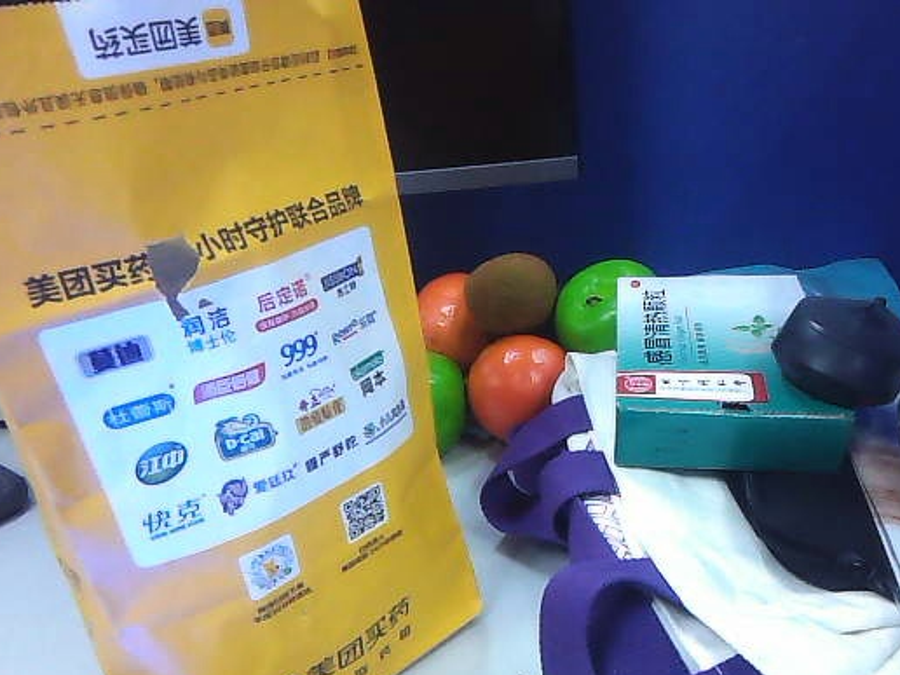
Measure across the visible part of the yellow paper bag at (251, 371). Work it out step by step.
Real size ≈ 14.3 cm
Endpoints: (8, 420), (419, 338)
Apparent size = √((419 − 8)² + (420 − 338)²) = 419 px
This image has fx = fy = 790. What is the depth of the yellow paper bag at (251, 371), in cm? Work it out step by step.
Depth = focal length × real size ÷ apparent size = 790 × 14.3 ÷ 419 = 27.0 cm
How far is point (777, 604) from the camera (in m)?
0.32
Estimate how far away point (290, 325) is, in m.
0.26
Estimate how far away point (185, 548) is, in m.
0.26
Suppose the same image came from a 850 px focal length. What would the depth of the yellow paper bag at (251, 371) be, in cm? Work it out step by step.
Depth = focal length × real size ÷ apparent size = 850 × 14.3 ÷ 419 = 29.0 cm
